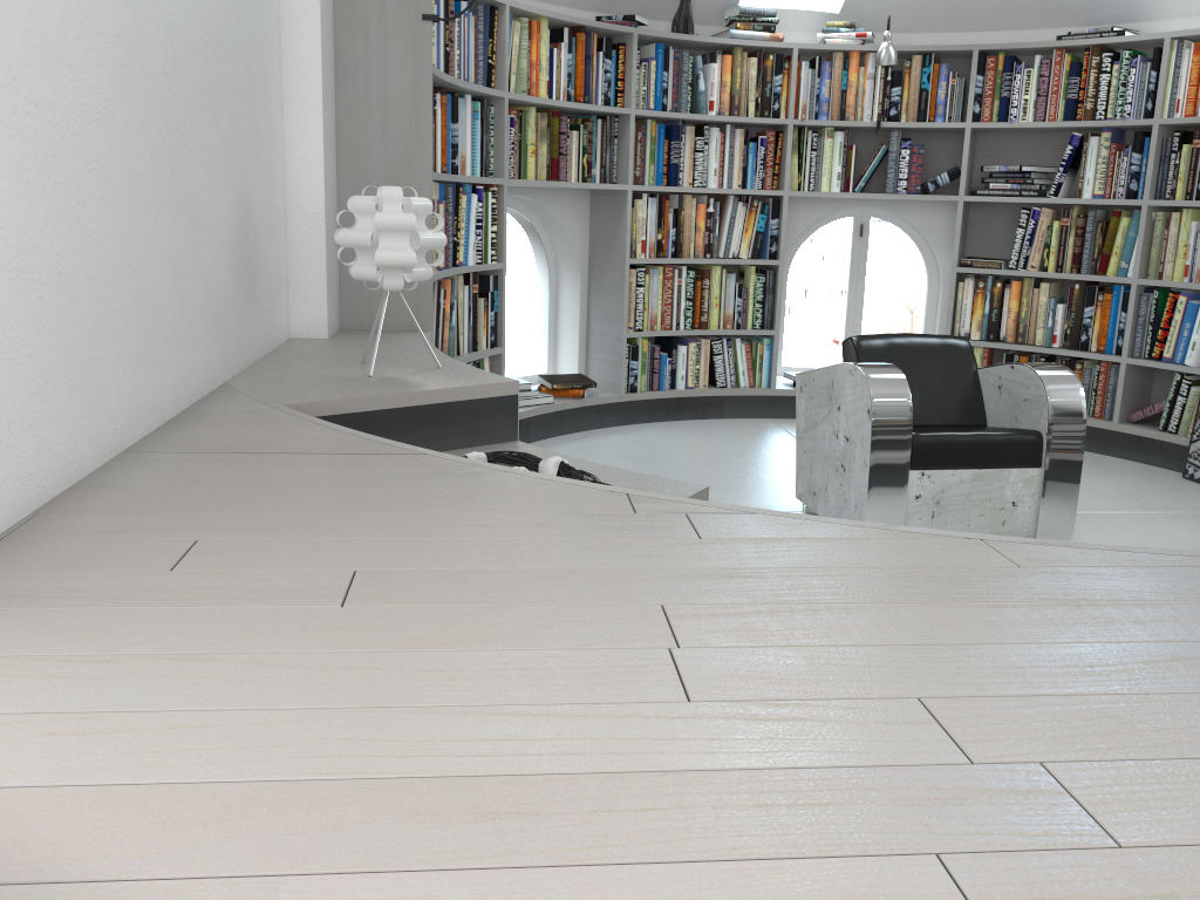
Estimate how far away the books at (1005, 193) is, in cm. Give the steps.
Endpoints: (972, 192), (1047, 192)
Physical span ≈ 40.1 cm
Span in pixels = 1047 - 972 = 75 px
Focal length ≈ 1040 px
Depth = focal length × physical span / span in pixels = 1040 × 40.1 / 75 = 556.1 cm
